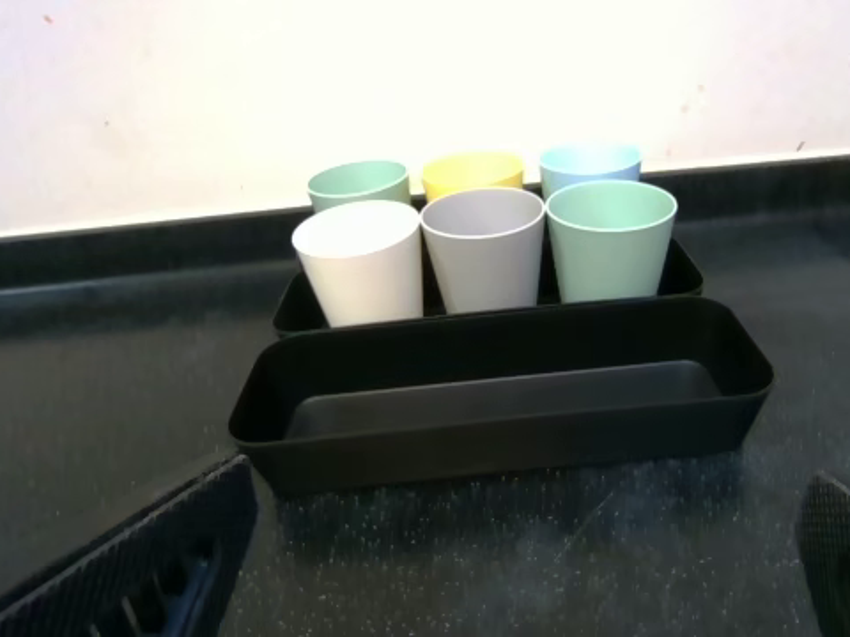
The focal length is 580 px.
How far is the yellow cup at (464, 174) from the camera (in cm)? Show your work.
True span ≈ 7.7 cm
Edges: (422, 181), (523, 165)
Apparent span = √((523 − 422)² + (181 − 165)²) = 102 px
Distance = focal length × true span / apparent span = 580 × 7.7 / 102 = 43.8 cm
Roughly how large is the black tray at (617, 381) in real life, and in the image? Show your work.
True span ≈ 26.5 cm
Edges: (231, 418), (769, 367)
Apparent span = √((769 − 231)² + (418 − 367)²) = 540 px
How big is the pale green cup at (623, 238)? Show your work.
True span ≈ 6.8 cm
Edges: (553, 244), (670, 235)
Apparent span = √((670 − 553)² + (244 − 235)²) = 117 px
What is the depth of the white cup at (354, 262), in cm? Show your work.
True span ≈ 6.7 cm
Edges: (305, 269), (419, 255)
Apparent span = √((419 − 305)² + (269 − 255)²) = 115 px
Distance = focal length × true span / apparent span = 580 × 6.7 / 115 = 33.8 cm
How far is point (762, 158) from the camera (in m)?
0.49
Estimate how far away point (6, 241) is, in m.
0.48
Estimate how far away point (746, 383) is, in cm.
30.1
